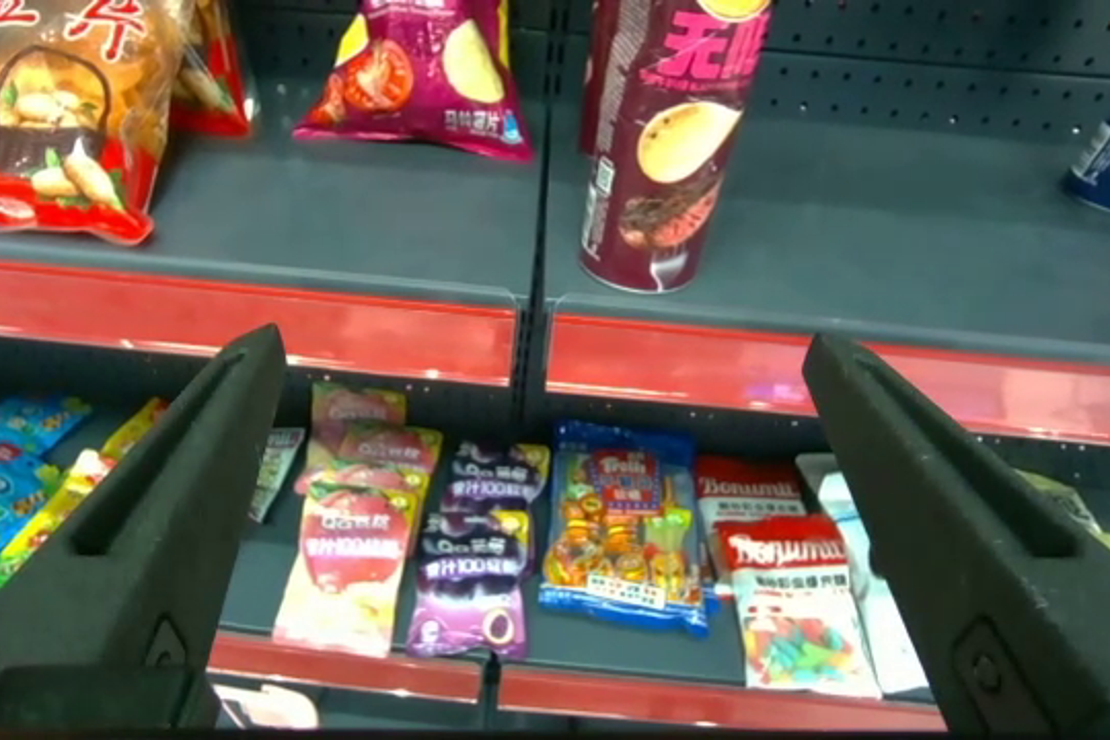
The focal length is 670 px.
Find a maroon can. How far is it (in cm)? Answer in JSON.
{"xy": [667, 124], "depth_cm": 29.1}
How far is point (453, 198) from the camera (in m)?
0.413
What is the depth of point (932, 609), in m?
0.091
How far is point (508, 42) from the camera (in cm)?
50.9
